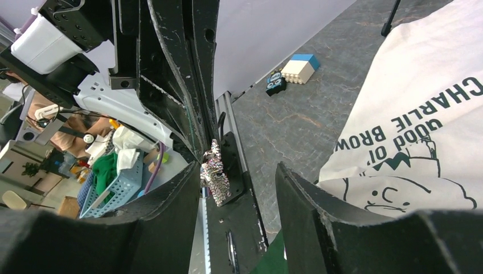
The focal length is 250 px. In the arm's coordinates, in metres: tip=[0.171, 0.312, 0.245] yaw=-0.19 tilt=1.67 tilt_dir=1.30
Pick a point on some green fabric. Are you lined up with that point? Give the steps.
Green fabric: at (272, 256)
Spot straight below the gripper: (362, 268)
Gap right in the picture ~ -0.119 m
Gap up in the picture ~ 0.043 m
Picture right, in the arm's axes = (cos(yaw), sin(yaw)) = (cos(-0.19), sin(-0.19)) = (0.982, -0.189)
Picture up, in the arm's axes = (-sin(yaw), cos(yaw)) = (0.189, 0.982)
Move = gap right * picture right + gap up * picture up = -0.119 * (0.982, -0.189) + 0.043 * (0.189, 0.982) = (-0.109, 0.065) m
Goal = tip + move = (0.171, 0.312) + (-0.109, 0.065) = (0.062, 0.377) m
Distance to move = sqrt((-0.109)**2 + 0.065**2) = 0.127 m
Lined up (within 0.02 m)? 0.127 >= 0.02, so no
